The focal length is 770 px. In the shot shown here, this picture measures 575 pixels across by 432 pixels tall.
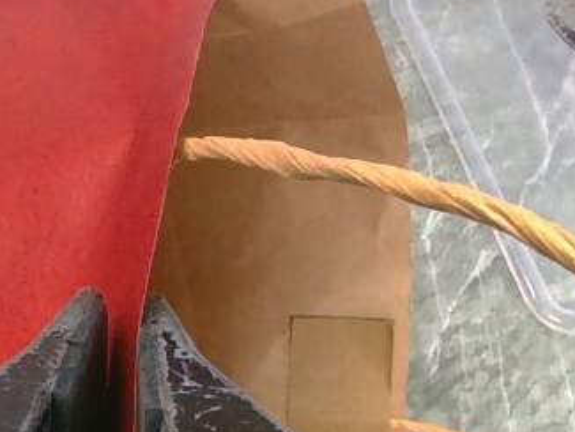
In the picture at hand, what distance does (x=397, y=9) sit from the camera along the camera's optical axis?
0.512 m

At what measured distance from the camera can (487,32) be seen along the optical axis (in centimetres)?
52.1

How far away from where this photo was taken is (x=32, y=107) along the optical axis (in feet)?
0.592

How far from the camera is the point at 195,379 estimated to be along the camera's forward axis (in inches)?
3.84

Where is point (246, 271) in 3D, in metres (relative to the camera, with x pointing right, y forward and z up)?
(-0.017, 0.298, -0.022)

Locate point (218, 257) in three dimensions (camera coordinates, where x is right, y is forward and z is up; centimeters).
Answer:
(-2.7, 29.7, -1.6)

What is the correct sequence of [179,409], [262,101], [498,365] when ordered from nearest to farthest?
1. [179,409]
2. [262,101]
3. [498,365]

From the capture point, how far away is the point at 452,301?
42.9cm

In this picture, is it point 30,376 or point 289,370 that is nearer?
point 30,376

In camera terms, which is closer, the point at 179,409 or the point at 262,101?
the point at 179,409

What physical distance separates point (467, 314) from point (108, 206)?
307 millimetres

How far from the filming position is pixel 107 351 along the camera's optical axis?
12.2 centimetres

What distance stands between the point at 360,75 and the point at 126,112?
0.397ft

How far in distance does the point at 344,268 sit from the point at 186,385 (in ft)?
0.685

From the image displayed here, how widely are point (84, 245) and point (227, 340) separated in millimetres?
150

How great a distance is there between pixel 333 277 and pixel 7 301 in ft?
0.533

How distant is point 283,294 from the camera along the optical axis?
299 millimetres

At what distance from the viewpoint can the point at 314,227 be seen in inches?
11.84

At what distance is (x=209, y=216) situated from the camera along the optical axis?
11.66 inches

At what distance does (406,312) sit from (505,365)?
0.140 meters

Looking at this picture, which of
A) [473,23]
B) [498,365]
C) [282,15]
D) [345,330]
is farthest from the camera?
[473,23]

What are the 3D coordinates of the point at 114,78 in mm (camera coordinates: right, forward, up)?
(-40, 172, 32)

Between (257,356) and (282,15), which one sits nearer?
(282,15)
